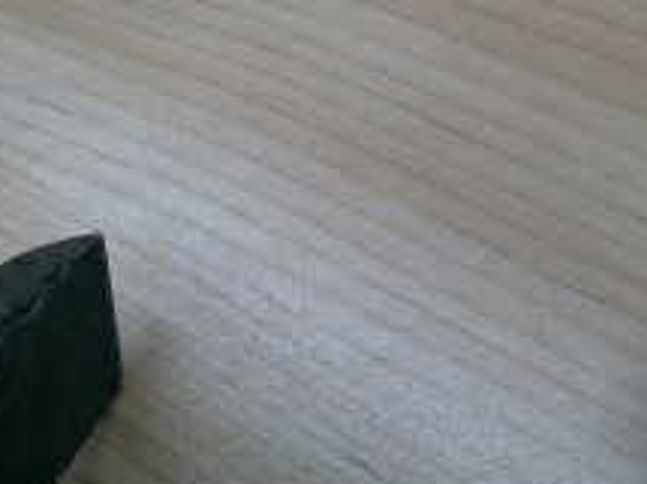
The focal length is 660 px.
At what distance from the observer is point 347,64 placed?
12.0 centimetres

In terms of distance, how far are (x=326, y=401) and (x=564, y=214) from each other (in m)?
0.048

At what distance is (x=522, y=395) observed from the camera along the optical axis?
0.306 ft

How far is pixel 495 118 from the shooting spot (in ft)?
0.371

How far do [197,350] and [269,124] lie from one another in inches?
1.62

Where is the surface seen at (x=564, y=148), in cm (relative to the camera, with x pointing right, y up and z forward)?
(4.2, 1.6, 10.9)

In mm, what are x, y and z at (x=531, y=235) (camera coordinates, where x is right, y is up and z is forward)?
(34, 1, 103)

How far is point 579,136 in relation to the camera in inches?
4.33

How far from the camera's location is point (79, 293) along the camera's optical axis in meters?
0.079

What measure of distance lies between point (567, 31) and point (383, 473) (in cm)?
8.7

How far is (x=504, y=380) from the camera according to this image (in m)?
0.094

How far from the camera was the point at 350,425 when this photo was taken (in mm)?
94

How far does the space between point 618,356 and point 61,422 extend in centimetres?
7.5

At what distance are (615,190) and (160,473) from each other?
8.2 centimetres

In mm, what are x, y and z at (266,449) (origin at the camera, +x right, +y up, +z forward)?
(-8, -29, 94)

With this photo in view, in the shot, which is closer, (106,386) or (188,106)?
(106,386)

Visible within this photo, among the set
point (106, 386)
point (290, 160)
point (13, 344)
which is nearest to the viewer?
point (13, 344)

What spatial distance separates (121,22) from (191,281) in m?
0.058

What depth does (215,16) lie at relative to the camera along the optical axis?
0.128m

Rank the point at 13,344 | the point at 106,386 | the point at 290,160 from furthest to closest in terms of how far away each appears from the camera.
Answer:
1. the point at 290,160
2. the point at 106,386
3. the point at 13,344

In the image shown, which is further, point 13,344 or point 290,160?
point 290,160

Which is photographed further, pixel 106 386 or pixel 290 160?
pixel 290 160

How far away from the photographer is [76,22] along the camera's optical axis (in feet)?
0.426
